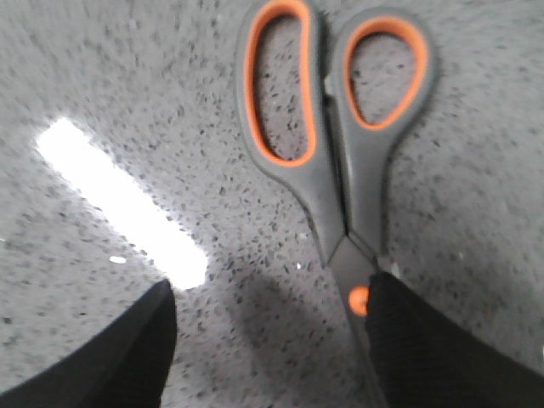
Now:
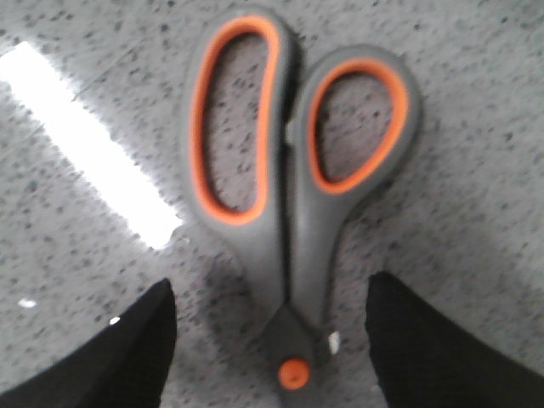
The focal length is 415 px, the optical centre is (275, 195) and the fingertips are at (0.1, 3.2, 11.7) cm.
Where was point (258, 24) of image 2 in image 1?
[291, 2]
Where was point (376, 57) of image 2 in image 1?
[393, 15]
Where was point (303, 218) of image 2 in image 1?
[350, 156]
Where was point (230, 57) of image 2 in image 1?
[270, 36]
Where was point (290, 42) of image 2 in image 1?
[317, 16]
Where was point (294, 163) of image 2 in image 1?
[336, 110]
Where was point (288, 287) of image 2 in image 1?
[346, 220]
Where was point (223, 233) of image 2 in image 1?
[283, 176]
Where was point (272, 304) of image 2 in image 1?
[334, 235]
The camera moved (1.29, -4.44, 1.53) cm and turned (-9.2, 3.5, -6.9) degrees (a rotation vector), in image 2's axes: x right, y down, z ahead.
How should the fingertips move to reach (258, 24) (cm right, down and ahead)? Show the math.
Match in image 1: (291, 2)
Lens distortion: small
Without the rotation = (291, 2) rotated by (9.2, -3.5, 6.9) degrees = (295, -83)
Disparity in y = -83 - 24 = -107 px
Pixels from centre = -83 - 195 = -278 px
Depth = (focal length * move down - pixels from centre * move ahead) / disparity = (415 * (-4.44) - (-278) * 1.53) / (-107) = (-1842.6 - (-425.34)) / (-107) = -1417.26 / (-107) = 13.2 cm
Right of the camera = (x - centre x) * depth / focal length = (258 - 275) * 13.2 / 415 = -0.5 cm
Down from the camera = (y - centre y) * depth / focal length = (24 - 195) * 13.2 / 415 = -5.4 cm
Offset = (right, down, depth) - fingertips = (-0.5, -5.4, 13.2) - (0.1, 3.2, 11.7) = (-0.6, -8.6, 1.5) cm
Between the fingers? no
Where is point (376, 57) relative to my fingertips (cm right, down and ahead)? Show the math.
Match in image 1: (393, 15)
Lens distortion: small
Without the rotation = (393, 15) rotated by (9.2, -3.5, 6.9) degrees = (401, -51)
Disparity in y = -51 - 57 = -108 px
Pixels from centre = -51 - 195 = -246 px
Depth = (focal length * move down - pixels from centre * move ahead) / disparity = (415 * (-4.44) - (-246) * 1.53) / (-108) = (-1842.6 - (-376.38)) / (-108) = -1466.22 / (-108) = 13.6 cm
Right of the camera = (x - centre x) * depth / focal length = (376 - 275) * 13.6 / 415 = 3.3 cm
Down from the camera = (y - centre y) * depth / focal length = (57 - 195) * 13.6 / 415 = -4.5 cm
Offset = (right, down, depth) - fingertips = (3.3, -4.5, 13.6) - (0.1, 3.2, 11.7) = (3.2, -7.7, 1.9) cm
Between the fingers? no
